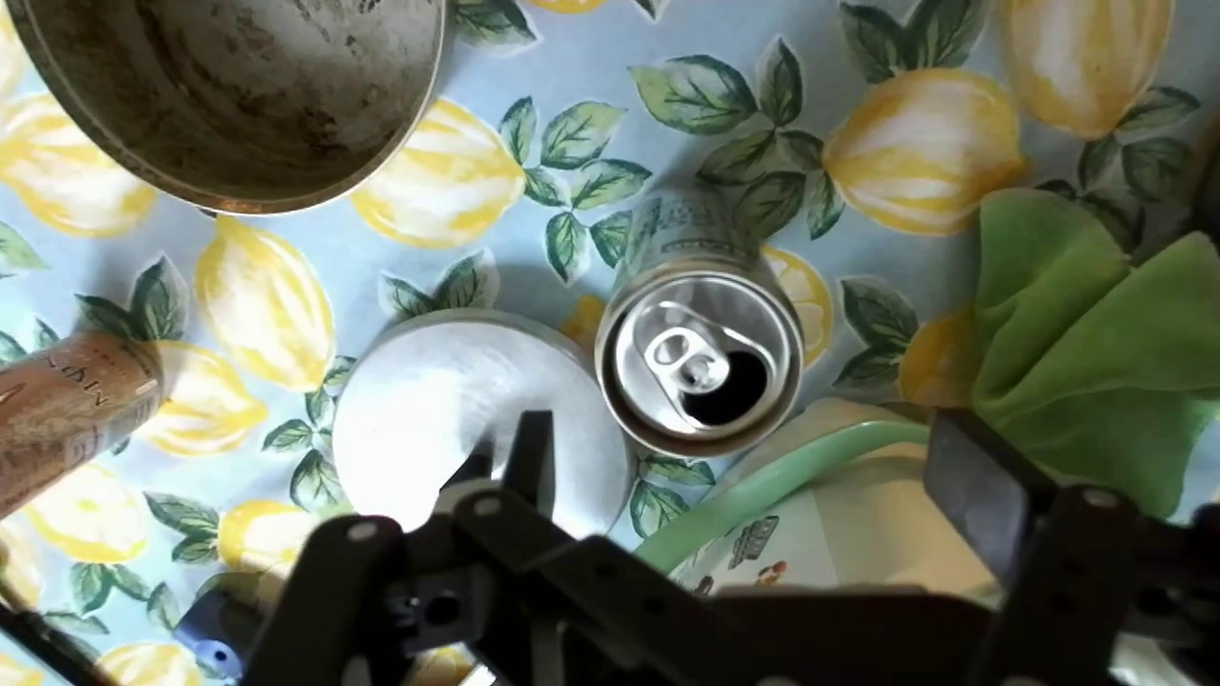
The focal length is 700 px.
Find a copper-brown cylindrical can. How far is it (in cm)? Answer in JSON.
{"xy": [71, 414], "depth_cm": 31.3}
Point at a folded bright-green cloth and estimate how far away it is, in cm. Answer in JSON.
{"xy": [1087, 353], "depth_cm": 28.5}
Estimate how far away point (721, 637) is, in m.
0.076
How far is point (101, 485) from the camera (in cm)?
40.0
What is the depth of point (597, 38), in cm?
29.5
